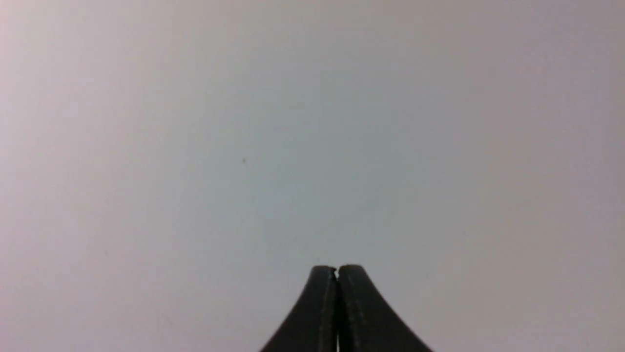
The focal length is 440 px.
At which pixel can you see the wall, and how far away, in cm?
(293,121), 59.1 cm

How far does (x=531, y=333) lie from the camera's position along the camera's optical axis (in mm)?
566

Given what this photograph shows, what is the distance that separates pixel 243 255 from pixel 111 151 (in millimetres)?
243

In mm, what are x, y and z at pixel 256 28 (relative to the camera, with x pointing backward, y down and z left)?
(-576, -202, 85)

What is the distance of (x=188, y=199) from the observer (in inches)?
24.91

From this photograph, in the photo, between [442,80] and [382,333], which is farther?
[442,80]

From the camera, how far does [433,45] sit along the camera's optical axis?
21.61 inches

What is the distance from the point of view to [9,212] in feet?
2.255

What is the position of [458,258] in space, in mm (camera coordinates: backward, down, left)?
(-573, 96, -177)

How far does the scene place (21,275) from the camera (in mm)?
700

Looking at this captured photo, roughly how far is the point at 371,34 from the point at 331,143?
0.476ft

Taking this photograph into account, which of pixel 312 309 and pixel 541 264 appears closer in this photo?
pixel 312 309

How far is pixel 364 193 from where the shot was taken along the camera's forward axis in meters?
0.587

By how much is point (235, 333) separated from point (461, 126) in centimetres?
42.5

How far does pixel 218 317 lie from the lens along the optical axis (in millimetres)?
646

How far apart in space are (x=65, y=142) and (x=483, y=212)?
0.593 m

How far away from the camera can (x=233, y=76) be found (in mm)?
593

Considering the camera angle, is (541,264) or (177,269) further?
(177,269)
